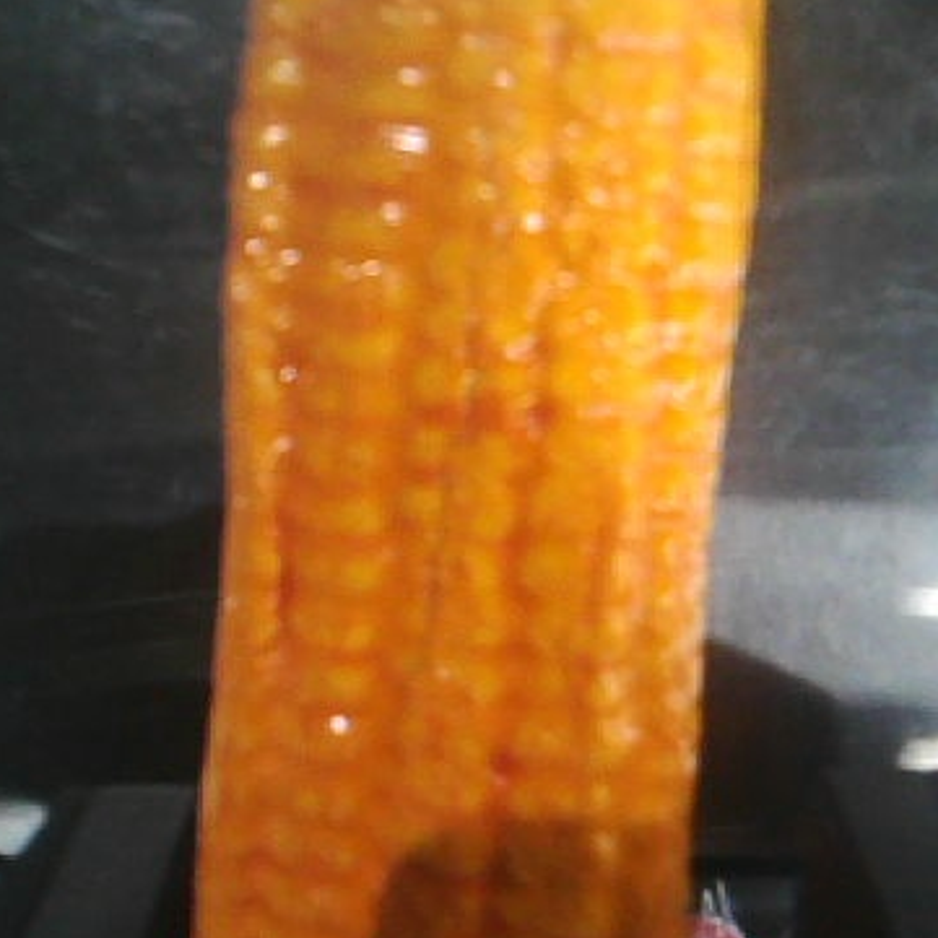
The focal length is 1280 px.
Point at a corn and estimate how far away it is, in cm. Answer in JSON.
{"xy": [494, 141], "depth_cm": 8.9}
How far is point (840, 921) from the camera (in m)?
0.108
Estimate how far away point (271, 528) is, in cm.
9.5
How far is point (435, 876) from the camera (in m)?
0.092
